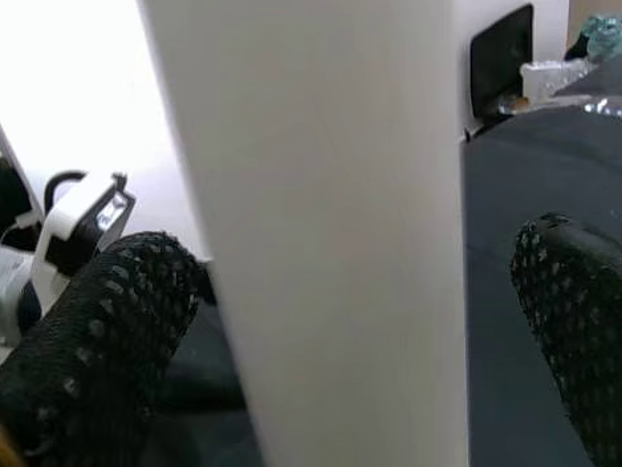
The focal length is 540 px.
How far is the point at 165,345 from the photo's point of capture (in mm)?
82

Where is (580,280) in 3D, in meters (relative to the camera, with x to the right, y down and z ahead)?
(0.038, 0.007, 0.076)

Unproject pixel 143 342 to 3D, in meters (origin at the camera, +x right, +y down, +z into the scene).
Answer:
(-0.024, 0.016, 0.077)

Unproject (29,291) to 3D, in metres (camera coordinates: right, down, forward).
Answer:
(-0.145, 0.030, 0.275)

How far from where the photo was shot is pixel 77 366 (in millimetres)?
61

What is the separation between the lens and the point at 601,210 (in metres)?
0.500

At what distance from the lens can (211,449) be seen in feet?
1.079

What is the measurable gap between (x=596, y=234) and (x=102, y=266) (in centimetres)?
7.5

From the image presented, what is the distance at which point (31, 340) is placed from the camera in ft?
0.222

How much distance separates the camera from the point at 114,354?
68 millimetres

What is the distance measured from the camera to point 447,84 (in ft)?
0.227

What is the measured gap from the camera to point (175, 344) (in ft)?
0.285

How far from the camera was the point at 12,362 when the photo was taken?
6.1 cm
